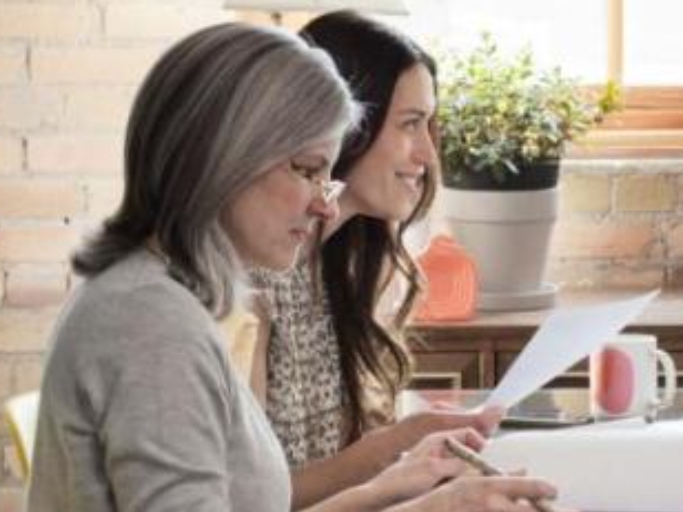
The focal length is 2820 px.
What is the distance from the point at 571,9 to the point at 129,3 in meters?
0.82

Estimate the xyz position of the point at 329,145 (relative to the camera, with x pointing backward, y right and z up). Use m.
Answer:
(-2.65, -0.01, 0.10)

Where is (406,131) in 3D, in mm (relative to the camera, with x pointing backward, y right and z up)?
(-3246, 75, 142)

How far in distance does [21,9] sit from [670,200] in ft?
3.76

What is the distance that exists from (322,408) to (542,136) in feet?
4.80

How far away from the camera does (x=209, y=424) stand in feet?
8.03

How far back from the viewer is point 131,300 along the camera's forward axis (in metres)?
2.49

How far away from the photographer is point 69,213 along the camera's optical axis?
4.72 m

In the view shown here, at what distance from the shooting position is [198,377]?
2.45 m

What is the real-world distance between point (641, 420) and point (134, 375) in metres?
1.15

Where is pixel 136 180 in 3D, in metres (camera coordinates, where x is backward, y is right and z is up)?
(-2.61, -0.18, 0.07)

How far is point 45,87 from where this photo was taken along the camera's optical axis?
471 centimetres

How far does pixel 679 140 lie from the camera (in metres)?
4.95

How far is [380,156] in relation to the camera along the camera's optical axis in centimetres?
323

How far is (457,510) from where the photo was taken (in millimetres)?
2469

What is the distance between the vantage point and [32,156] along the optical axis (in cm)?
471

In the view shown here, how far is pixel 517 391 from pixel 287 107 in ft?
1.52

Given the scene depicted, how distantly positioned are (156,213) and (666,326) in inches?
77.1
